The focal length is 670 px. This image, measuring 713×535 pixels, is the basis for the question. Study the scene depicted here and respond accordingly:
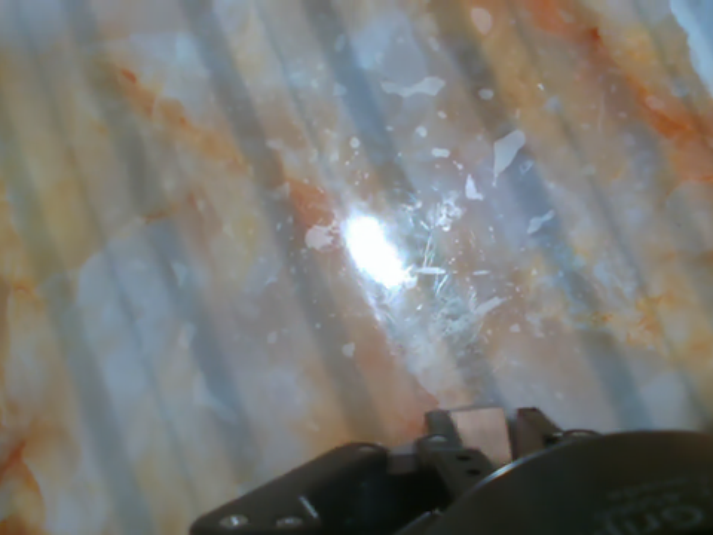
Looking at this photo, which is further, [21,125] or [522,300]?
[21,125]

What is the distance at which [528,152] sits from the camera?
0.833 ft

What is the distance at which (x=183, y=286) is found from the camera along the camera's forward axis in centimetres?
25.7

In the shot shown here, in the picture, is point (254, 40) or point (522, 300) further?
point (254, 40)

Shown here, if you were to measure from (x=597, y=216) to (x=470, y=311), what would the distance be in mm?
60

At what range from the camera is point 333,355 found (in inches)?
9.81

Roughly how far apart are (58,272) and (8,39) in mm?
98

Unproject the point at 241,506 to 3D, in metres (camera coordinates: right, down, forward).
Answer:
(-0.019, 0.040, 0.113)

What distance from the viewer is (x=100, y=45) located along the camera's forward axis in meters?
0.272

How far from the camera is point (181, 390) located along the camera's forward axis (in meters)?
0.252

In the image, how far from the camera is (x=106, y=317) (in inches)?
10.13

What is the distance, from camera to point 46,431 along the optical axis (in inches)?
9.98

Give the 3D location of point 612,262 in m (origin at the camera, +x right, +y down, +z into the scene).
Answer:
(0.095, -0.002, 0.246)

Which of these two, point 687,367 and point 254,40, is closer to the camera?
point 687,367

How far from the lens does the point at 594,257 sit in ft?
0.810

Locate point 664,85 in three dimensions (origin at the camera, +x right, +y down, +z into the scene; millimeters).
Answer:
(117, -69, 254)

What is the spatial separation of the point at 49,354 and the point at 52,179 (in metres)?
0.068

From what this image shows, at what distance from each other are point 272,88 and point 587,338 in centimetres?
15.3

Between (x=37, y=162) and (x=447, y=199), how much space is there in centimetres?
16.0

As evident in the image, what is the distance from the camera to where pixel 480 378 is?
9.62 inches

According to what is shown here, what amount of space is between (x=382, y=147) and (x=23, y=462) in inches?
7.03
